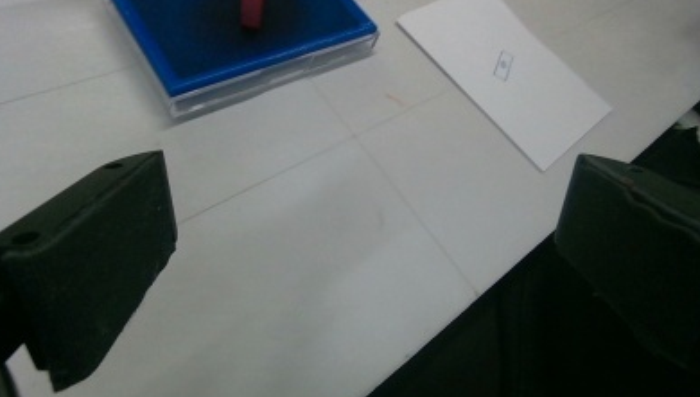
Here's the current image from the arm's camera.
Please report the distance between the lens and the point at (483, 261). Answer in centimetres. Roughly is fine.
21 centimetres.
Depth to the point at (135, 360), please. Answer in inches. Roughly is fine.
6 inches.
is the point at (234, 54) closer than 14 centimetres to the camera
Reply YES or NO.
NO.
